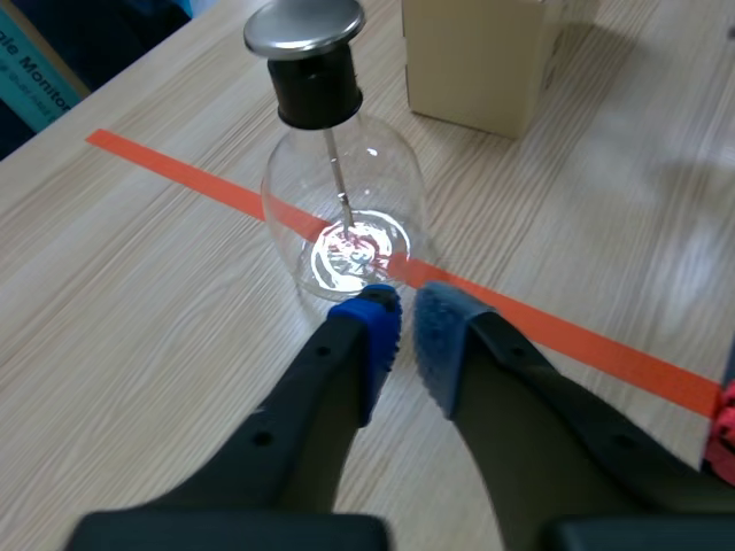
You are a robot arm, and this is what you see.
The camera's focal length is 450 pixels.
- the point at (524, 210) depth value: 30.6 centimetres
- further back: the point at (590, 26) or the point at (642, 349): The point at (590, 26)
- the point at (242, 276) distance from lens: 30.6 centimetres
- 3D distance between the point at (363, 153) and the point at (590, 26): 31.7 centimetres
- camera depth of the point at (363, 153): 22.1 centimetres
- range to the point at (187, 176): 36.9 centimetres
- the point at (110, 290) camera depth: 31.5 centimetres
